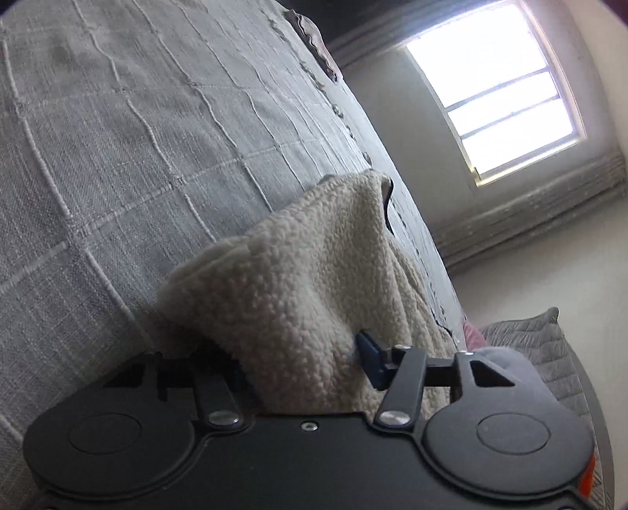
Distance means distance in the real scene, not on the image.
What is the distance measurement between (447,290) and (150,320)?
1.28 metres

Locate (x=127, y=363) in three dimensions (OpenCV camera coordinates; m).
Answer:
(-0.062, 0.034, 0.083)

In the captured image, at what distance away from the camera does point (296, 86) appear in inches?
17.00

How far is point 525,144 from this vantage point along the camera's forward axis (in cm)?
184.4

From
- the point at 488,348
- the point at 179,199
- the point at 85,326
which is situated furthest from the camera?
the point at 488,348

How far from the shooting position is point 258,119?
25.0 cm

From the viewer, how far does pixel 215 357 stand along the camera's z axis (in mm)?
95

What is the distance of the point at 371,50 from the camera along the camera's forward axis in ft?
5.33

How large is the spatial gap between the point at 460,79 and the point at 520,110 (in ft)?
2.00

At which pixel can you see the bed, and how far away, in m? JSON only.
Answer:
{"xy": [130, 130], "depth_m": 0.122}

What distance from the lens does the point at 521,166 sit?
1.87 meters

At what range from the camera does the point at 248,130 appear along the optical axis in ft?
0.74

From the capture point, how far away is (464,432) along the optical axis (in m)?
0.05

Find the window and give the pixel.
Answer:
(499,90)

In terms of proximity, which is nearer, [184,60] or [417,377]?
[417,377]

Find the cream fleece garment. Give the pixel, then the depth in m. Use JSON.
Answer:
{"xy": [298, 298], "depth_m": 0.112}

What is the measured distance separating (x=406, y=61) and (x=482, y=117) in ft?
2.59

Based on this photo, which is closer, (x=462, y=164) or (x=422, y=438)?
(x=422, y=438)

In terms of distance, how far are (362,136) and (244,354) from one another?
817 mm

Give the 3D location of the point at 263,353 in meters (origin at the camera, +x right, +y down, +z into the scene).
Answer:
(-0.015, 0.030, 0.097)
